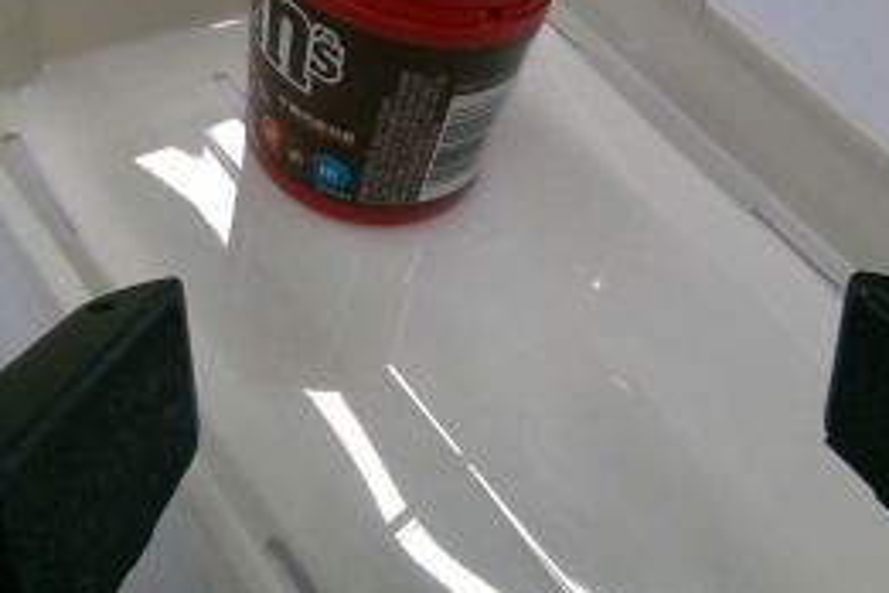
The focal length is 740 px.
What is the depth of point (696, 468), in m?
0.174
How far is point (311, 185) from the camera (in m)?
0.178
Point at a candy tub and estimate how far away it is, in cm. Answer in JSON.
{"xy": [400, 28], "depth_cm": 13.8}
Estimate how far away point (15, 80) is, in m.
0.184
